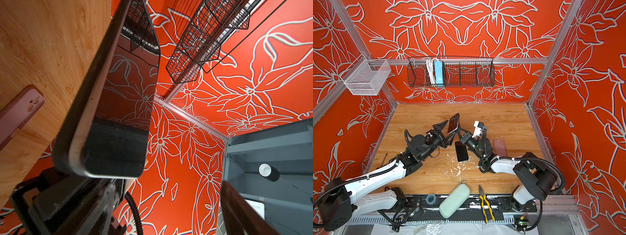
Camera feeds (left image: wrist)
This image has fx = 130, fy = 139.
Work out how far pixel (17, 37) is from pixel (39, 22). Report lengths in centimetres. roughly 5.0 centimeters
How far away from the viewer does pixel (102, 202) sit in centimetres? 8.0 centimeters, roughly.
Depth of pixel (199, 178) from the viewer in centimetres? It's about 80.4 centimeters away.
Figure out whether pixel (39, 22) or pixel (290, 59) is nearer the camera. pixel (39, 22)
